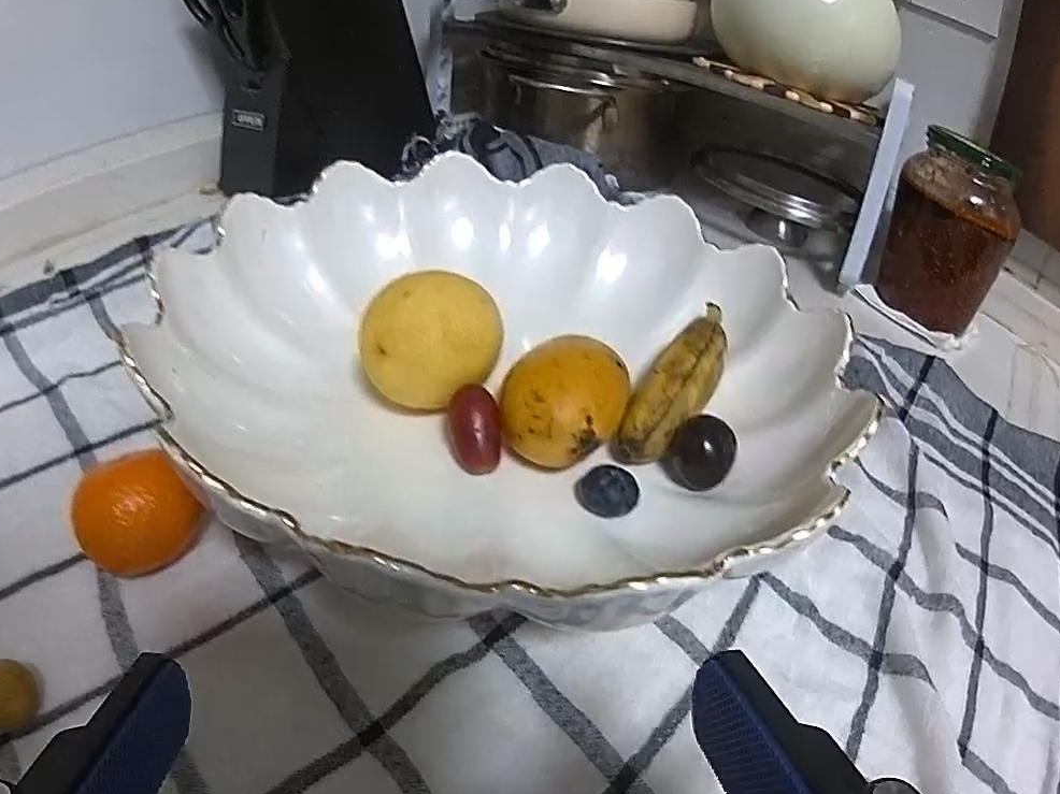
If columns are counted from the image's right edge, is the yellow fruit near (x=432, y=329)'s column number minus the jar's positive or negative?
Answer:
positive
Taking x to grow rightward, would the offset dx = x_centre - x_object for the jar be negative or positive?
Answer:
negative
